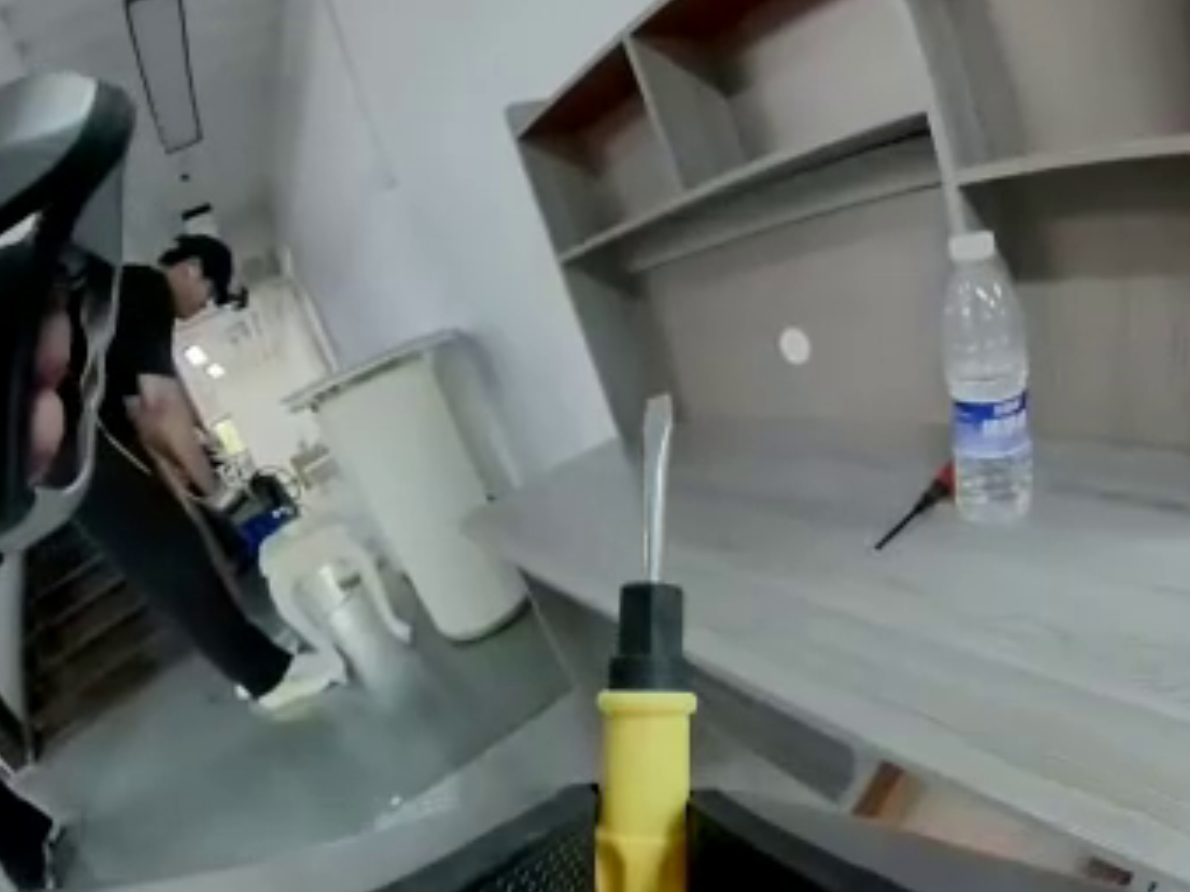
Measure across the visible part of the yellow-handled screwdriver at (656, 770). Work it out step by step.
Real size ≈ 1.8 cm
Edges: (602, 770), (690, 771)
Apparent size = √((690 - 602)² + (771 - 770)²) = 88 px
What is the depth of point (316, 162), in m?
1.78
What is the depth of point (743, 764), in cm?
84.1
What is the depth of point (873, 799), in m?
0.34
